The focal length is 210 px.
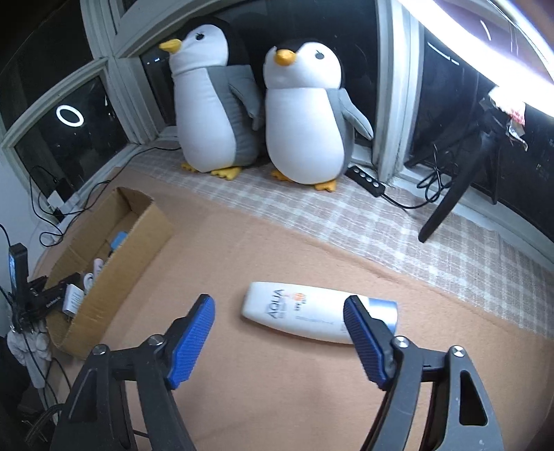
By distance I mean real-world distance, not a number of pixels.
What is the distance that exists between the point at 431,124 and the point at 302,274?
266 mm

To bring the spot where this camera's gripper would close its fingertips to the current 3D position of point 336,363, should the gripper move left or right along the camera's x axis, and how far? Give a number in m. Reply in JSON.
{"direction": "right", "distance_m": 0.052}

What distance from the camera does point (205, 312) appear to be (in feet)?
0.307

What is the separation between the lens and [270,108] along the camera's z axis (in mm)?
240

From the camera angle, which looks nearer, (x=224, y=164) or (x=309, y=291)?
(x=309, y=291)

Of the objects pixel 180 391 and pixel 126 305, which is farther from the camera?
pixel 126 305

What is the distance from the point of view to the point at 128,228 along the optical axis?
1.026ft

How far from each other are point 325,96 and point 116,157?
69.3cm

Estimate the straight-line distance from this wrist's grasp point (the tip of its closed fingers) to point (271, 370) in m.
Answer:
0.094

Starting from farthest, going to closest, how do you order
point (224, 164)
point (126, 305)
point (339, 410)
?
point (224, 164)
point (126, 305)
point (339, 410)

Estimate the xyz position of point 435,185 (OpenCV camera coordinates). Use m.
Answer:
(0.249, -0.089, 0.264)

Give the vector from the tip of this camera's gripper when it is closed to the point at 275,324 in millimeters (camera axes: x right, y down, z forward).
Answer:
(-4, 38, 53)

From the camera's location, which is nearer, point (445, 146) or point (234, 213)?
point (445, 146)

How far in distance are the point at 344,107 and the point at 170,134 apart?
55.5cm

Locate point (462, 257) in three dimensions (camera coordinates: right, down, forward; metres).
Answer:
(0.241, 0.021, 0.202)

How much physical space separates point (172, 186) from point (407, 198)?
1.338 ft

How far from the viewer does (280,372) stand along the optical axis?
6.71 inches

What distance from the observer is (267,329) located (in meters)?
0.197

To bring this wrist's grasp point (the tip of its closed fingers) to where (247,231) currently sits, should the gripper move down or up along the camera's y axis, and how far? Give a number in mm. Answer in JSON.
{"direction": "up", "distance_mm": 49}

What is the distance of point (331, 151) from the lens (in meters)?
0.246

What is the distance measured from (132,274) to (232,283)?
145mm

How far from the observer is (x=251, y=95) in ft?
0.838

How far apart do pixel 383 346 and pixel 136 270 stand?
289 mm

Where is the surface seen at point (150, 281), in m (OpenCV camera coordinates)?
(-0.172, 0.054, 0.248)

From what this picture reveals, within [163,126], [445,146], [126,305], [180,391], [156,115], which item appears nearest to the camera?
[180,391]

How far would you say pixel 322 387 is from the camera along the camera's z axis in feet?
0.515

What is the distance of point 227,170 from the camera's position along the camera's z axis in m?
0.354
